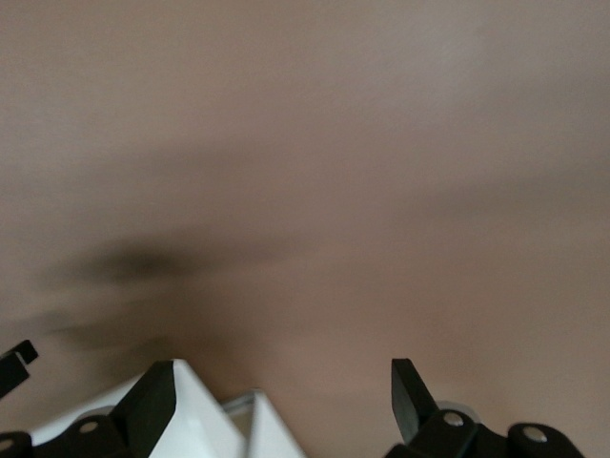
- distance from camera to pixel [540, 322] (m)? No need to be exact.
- roughly 0.47m
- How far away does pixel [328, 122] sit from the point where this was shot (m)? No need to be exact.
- roughly 0.39m
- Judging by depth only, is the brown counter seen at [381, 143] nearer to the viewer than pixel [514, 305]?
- yes
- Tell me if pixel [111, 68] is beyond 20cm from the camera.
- yes
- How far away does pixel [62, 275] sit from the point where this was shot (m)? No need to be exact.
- roughly 0.43m
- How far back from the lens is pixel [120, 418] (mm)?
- roughly 113mm
